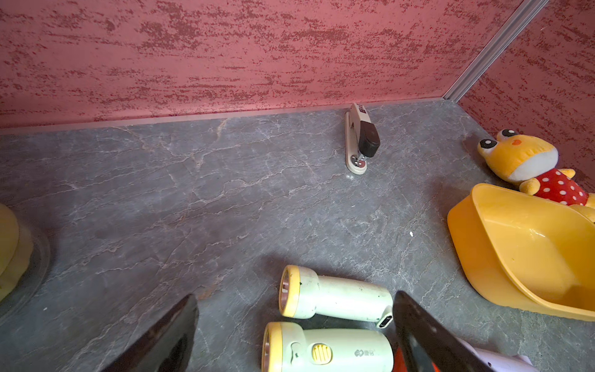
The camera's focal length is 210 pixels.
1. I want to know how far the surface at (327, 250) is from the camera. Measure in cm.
27.5
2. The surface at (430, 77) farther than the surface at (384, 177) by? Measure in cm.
18.7
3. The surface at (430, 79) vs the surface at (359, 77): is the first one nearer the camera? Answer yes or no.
no
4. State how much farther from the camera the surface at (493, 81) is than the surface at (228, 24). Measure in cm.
29.8
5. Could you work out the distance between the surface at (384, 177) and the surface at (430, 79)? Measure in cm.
38.9
